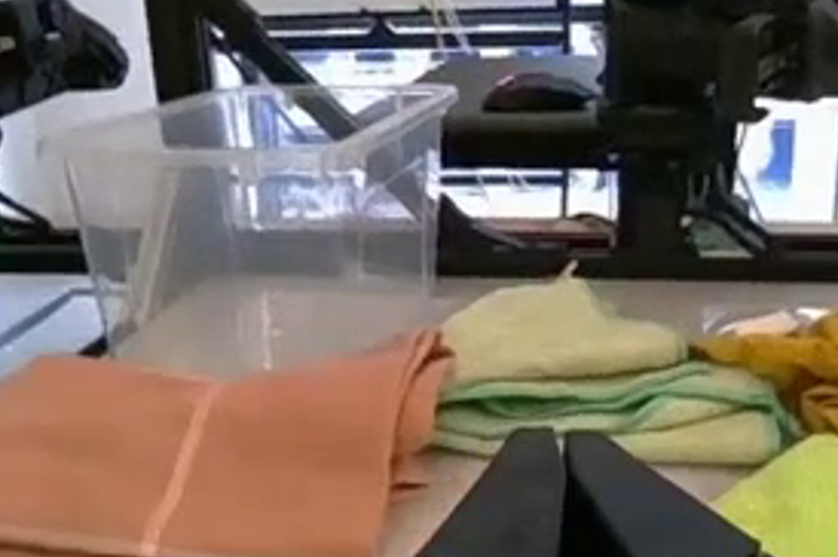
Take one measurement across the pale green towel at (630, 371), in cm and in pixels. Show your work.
True size: about 15.9 cm
Endpoints: (454, 363), (757, 378)
Size in pixels = sqrt((757 - 454)^2 + (378 - 363)^2) = 303 px
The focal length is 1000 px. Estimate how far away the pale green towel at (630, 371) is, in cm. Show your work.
Depth = focal length * true size / size in pixels = 1000 * 15.9 / 303 = 52.5 cm
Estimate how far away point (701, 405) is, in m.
0.51
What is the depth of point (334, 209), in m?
0.52
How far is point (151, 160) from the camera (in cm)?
51.5
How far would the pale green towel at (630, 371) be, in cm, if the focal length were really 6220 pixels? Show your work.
Depth = focal length * true size / size in pixels = 6220 * 15.9 / 303 = 326.4 cm
